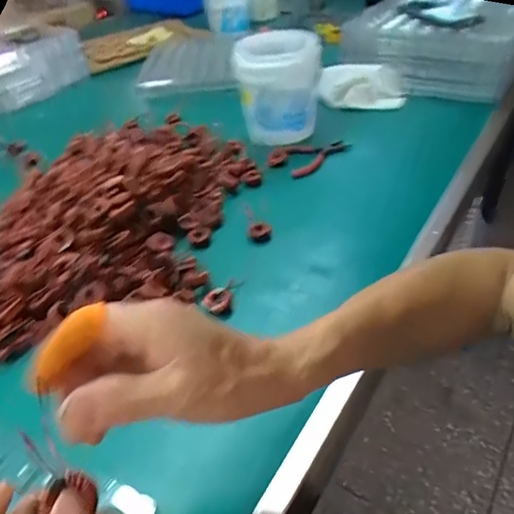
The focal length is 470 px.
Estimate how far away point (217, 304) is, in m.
0.458
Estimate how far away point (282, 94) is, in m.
0.658
